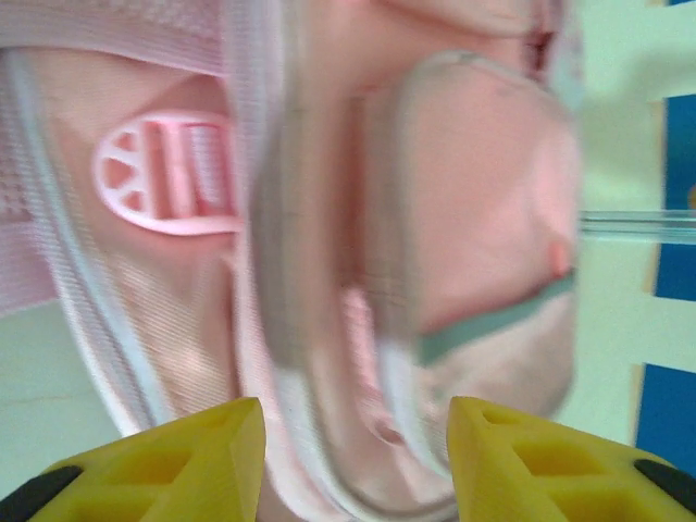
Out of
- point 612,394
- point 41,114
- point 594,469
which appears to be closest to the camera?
point 594,469

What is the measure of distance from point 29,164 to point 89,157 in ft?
0.040

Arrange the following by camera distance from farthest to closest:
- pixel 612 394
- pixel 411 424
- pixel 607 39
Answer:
pixel 612 394 → pixel 607 39 → pixel 411 424

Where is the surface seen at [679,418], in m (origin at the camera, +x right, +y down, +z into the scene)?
(0.463, 0.221, 0.593)

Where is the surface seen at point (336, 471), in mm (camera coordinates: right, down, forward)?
(-4, 64, 128)

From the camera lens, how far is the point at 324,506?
14.1 centimetres

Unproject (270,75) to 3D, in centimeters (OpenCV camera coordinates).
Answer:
(-2.0, -4.7, 10.9)

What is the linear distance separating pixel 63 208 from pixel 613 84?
0.601m

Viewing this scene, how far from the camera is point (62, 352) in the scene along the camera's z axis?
13.9 cm

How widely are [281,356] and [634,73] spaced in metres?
0.568

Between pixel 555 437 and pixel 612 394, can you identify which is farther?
pixel 612 394

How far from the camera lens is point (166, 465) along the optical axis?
73 mm

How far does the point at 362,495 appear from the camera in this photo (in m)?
0.138

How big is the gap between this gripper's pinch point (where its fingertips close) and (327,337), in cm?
3.1

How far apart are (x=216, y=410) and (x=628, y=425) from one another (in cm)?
71.9

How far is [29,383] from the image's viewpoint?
0.439 ft

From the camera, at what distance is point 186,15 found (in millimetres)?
112

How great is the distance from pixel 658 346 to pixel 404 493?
665mm

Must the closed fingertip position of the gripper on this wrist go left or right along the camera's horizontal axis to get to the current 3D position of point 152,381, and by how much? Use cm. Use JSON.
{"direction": "left", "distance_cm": 5.4}

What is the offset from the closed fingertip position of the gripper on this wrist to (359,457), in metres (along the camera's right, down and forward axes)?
(0.002, 0.028, 0.042)

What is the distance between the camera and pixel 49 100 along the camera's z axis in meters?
0.097

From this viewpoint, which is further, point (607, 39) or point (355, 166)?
point (607, 39)

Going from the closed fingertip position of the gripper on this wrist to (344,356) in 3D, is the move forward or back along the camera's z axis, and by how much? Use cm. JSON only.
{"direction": "forward", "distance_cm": 3.3}

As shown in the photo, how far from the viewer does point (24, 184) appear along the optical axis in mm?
98

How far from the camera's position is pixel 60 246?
0.336 feet

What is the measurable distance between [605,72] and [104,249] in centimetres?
58.2

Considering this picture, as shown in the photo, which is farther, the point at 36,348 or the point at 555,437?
the point at 36,348
